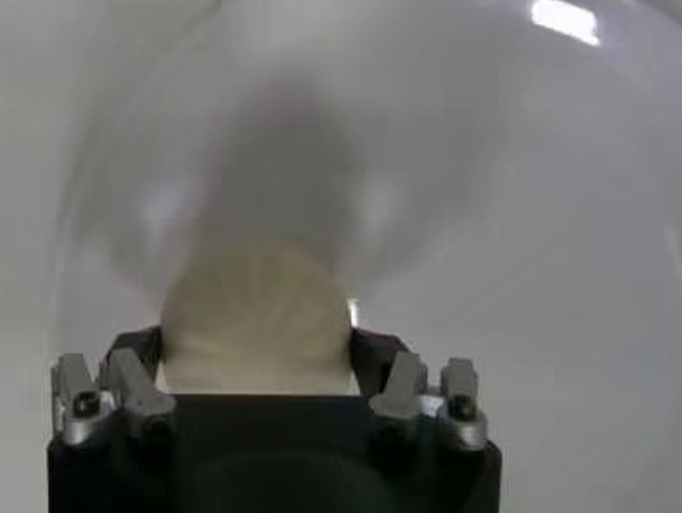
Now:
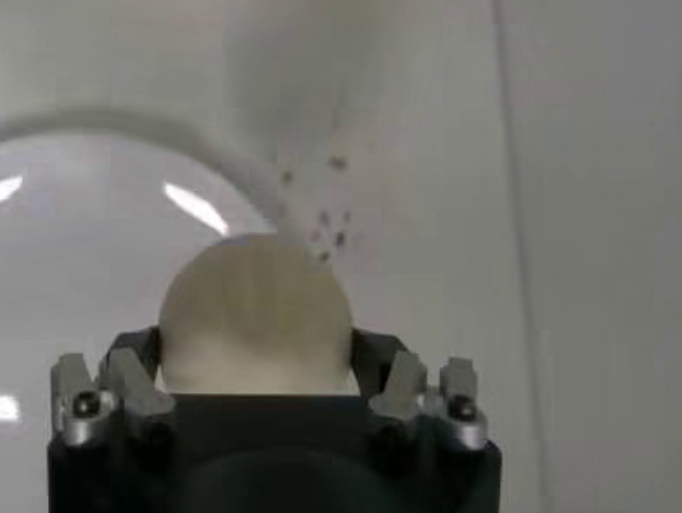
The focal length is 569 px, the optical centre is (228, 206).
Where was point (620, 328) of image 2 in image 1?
out of view
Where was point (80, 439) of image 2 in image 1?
on the gripper
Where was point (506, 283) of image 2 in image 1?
out of view
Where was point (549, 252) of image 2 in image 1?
out of view
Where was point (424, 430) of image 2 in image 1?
on the gripper
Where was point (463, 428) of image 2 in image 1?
on the gripper
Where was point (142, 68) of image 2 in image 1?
out of view
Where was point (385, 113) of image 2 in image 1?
out of view
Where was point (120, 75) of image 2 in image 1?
out of view
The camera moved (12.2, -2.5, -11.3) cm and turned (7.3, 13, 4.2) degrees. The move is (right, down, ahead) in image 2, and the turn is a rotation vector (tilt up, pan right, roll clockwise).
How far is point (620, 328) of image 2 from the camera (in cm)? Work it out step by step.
Match in image 1: out of view, so can't triangulate
Depth ≈ 44.5 cm
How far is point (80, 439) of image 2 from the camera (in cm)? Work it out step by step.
Match in image 1: it moves with the camera, so can't triangulate
Depth ≈ 14.4 cm
